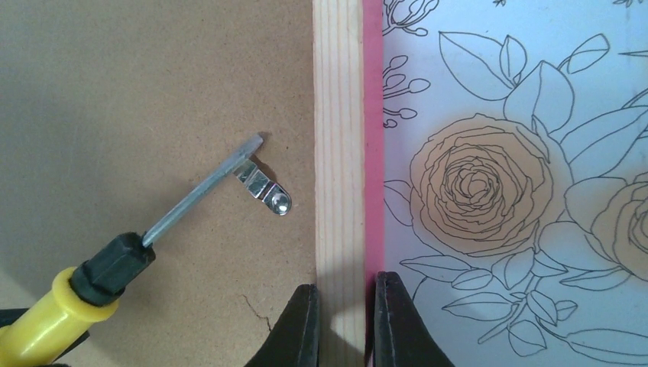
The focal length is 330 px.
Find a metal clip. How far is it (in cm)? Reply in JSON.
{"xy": [264, 189], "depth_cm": 10.1}
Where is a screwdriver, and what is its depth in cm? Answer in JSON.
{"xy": [79, 303], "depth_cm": 9.0}
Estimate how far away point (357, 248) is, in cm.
8.4
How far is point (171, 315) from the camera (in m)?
0.121
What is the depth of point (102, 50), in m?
0.130
